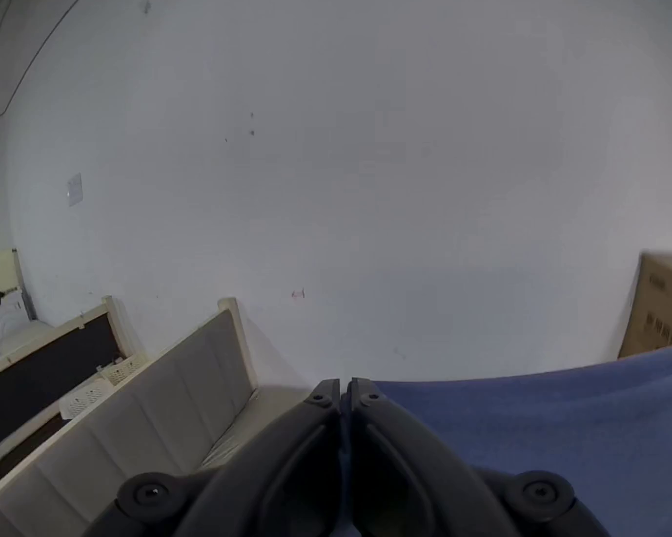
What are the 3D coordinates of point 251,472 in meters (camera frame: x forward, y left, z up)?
(0.053, 0.021, -0.049)

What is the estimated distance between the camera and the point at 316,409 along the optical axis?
0.085 meters

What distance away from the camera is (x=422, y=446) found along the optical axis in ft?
0.205

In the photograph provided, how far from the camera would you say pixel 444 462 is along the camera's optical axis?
0.055 metres

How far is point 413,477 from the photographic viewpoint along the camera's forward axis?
0.172 feet

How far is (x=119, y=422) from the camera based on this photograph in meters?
0.365

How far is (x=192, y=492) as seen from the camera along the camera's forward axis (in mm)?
45

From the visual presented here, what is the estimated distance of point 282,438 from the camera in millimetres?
68

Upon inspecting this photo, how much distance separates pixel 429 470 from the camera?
0.053m

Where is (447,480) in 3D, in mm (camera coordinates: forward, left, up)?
(48, -25, -49)

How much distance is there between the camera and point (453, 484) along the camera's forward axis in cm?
4.7
